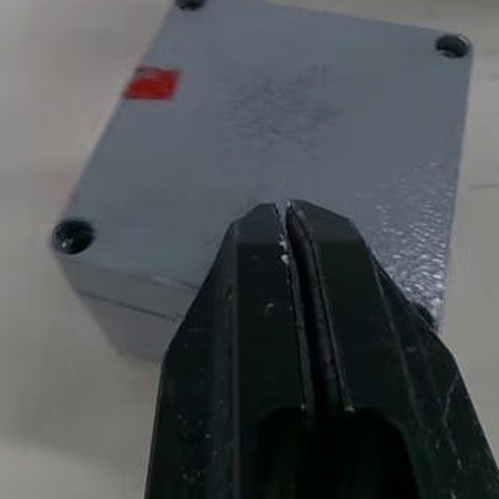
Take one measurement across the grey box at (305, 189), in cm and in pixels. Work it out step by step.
Physical size: about 6.9 cm
Edge pixels: (88, 164), (453, 206)
Size in the image = sqrt((453 - 88)^2 + (206 - 164)^2) = 367 px
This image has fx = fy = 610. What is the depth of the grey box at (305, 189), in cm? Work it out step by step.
Distance = focal length * physical size / size in the image = 610 * 6.9 / 367 = 11.5 cm
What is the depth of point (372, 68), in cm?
13.2
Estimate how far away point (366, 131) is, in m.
0.120
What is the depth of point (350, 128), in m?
0.120
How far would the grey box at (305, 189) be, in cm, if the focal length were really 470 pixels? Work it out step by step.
Distance = focal length * physical size / size in the image = 470 * 6.9 / 367 = 8.8 cm
